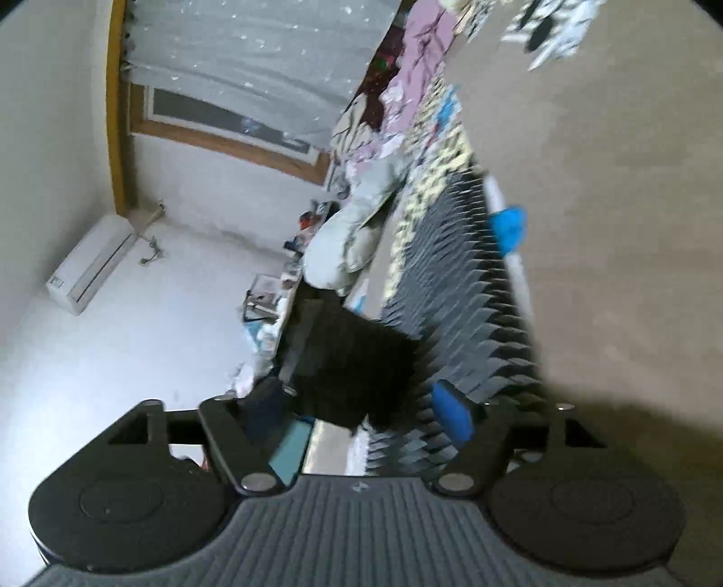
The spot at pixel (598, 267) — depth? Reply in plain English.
Looks like 0.15 metres.

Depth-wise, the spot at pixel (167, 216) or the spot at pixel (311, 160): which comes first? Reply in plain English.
The spot at pixel (311, 160) is the nearer one.

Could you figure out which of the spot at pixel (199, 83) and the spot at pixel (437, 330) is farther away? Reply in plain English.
The spot at pixel (199, 83).

